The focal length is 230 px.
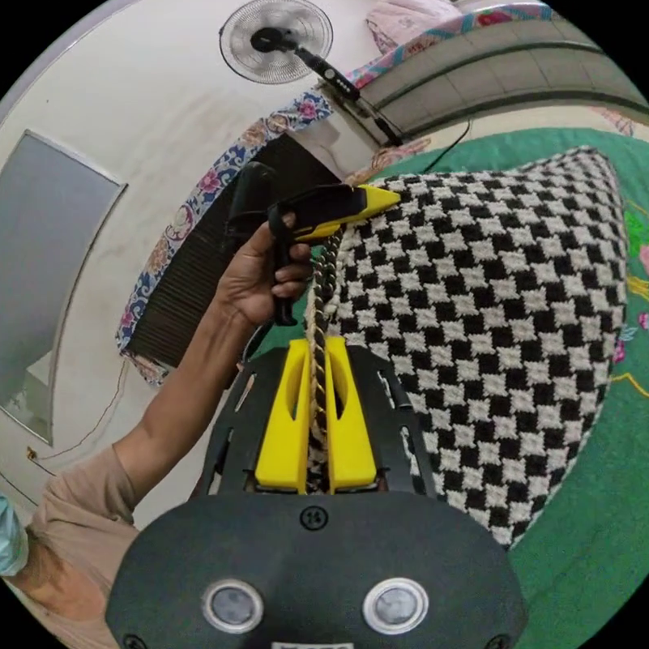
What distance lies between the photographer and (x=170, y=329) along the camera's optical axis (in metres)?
1.100

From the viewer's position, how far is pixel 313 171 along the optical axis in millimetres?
1185

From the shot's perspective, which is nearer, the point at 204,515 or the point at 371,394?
the point at 204,515

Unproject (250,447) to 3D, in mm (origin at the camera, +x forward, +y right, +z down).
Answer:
(64, -24, 39)

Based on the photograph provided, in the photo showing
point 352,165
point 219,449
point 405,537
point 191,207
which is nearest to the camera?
point 405,537

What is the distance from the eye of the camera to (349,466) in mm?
59

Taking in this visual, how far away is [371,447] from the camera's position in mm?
65

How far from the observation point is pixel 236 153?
3.213 feet

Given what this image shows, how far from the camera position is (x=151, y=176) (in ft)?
2.986

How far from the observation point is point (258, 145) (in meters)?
1.008

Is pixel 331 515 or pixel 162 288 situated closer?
pixel 331 515

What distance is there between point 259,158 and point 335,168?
0.528m

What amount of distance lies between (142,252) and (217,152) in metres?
0.705

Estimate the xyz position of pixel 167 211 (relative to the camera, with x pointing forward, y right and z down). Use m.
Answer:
(1.017, -0.866, -0.649)

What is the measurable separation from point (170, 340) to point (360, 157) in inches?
67.57

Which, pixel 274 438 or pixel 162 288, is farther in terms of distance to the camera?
pixel 162 288

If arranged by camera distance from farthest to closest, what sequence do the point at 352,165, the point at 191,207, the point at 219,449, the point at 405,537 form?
the point at 352,165, the point at 191,207, the point at 219,449, the point at 405,537

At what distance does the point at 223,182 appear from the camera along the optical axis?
100.4 cm

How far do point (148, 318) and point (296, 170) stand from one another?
1158mm

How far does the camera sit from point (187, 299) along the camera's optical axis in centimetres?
110.1

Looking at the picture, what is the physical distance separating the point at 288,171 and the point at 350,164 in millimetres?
513

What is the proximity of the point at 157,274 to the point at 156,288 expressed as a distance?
7.3 centimetres

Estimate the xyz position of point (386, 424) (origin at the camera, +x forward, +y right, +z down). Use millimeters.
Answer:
(72, 21, 34)
